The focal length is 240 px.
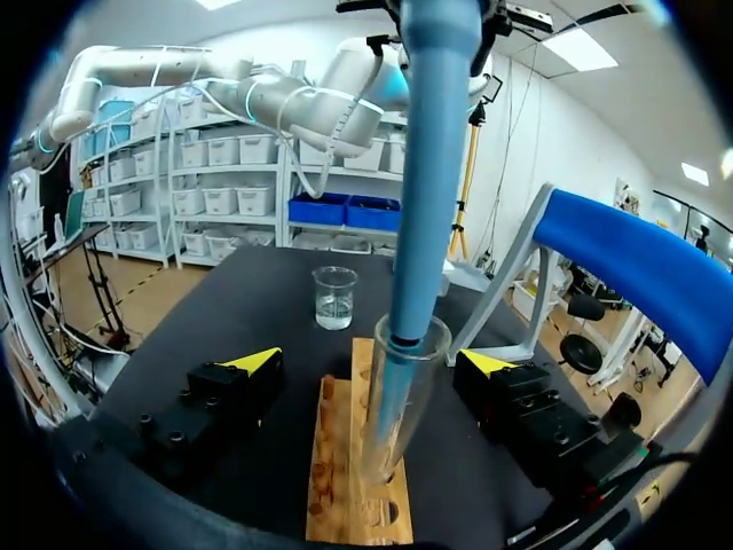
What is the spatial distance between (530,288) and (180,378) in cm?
232.8

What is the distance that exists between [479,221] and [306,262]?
223.4cm

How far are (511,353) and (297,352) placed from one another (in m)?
0.329

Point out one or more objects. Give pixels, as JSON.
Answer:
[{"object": "tube", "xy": [395, 401]}]

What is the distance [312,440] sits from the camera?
19.6 cm

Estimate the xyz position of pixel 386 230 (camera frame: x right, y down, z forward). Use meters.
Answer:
(0.109, -0.269, 1.740)

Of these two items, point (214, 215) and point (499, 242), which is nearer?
point (214, 215)

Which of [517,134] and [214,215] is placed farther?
[517,134]

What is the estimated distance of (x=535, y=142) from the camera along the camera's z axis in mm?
1989

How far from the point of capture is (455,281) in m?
0.491

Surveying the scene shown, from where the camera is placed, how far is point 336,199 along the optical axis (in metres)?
2.113

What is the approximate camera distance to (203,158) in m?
1.531

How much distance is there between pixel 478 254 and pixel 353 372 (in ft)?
8.515

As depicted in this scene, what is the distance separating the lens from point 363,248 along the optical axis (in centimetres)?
206.9

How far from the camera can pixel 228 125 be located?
5.337 ft

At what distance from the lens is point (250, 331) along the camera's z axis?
0.330 m

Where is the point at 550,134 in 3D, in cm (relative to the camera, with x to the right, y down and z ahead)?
(210.7, -156.9, 193.0)
